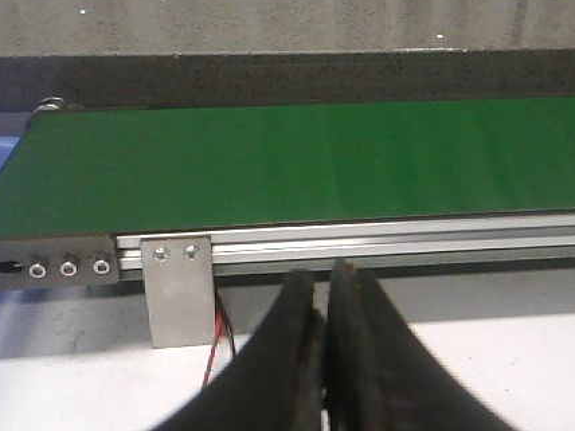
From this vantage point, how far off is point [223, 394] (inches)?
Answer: 3.0 in.
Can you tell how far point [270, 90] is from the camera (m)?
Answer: 0.501 m.
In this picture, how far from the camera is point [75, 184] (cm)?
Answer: 37.0 cm.
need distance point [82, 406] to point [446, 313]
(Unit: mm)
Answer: 199 mm.
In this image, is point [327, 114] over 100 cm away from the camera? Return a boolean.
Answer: False
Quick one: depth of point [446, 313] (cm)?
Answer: 38.2 cm.
